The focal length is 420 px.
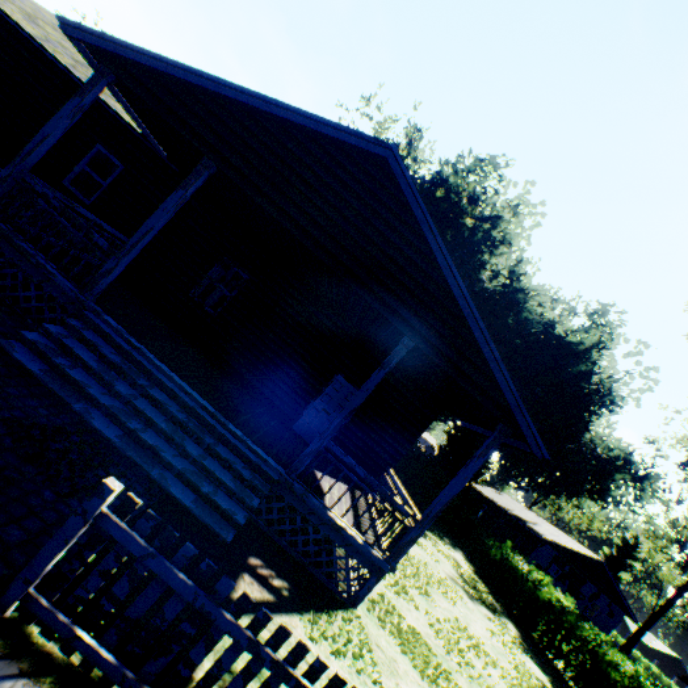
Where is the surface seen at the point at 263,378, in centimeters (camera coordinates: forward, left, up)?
(1275, 243, -109)

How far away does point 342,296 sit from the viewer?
9.52 m

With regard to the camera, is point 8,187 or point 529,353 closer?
point 8,187

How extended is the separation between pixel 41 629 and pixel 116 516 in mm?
1013

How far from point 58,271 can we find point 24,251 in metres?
0.60

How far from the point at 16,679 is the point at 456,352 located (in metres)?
7.08

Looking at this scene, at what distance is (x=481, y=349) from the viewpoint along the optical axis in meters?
7.46

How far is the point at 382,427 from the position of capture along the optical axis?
1272cm

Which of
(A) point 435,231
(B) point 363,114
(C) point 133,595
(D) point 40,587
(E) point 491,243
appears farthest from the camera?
(E) point 491,243

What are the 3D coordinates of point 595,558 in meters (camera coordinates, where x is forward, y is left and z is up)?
(35.86, -22.50, -19.22)

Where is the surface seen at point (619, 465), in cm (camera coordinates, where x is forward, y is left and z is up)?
(3705, -2507, -1111)

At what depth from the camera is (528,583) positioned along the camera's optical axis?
2093 cm

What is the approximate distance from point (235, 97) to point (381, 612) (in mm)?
10232

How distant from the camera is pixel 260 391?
41.7ft

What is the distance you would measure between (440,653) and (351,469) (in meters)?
5.19

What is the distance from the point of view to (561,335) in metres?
41.3

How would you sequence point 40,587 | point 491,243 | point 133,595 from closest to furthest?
point 40,587 → point 133,595 → point 491,243

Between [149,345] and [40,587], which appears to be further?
[149,345]

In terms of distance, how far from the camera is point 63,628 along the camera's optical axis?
307cm

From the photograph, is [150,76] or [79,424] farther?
[150,76]

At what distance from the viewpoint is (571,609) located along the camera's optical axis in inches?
710

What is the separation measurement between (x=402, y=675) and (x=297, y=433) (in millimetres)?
6926

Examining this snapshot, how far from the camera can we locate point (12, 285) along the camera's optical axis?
28.7ft
